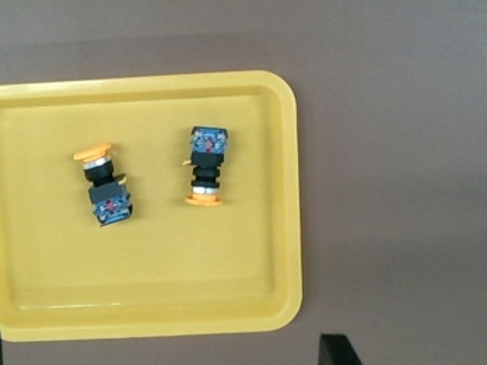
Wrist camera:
Projected onto the approach axis, the distance from the fingertips to the yellow tray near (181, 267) comes to 40.4 cm.
